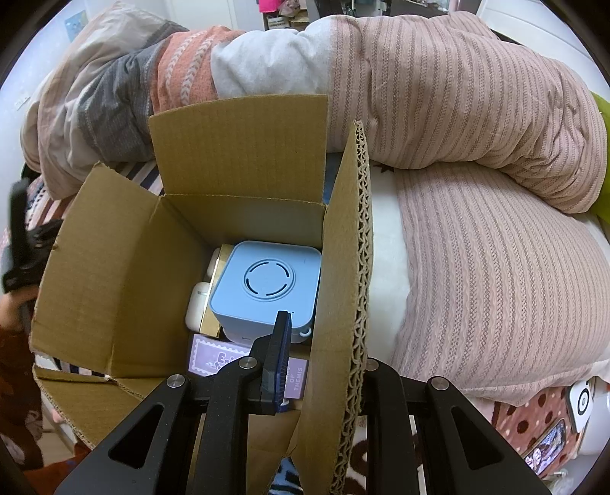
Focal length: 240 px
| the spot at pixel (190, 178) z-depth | 0.156 metres |
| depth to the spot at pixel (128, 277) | 0.142 metres |
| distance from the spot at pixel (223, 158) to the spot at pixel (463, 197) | 0.229 metres |
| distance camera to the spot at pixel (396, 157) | 0.243 metres |
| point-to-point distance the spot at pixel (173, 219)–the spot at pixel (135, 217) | 0.042 metres |
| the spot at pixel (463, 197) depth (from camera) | 0.200 metres |
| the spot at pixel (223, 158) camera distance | 0.141 metres |
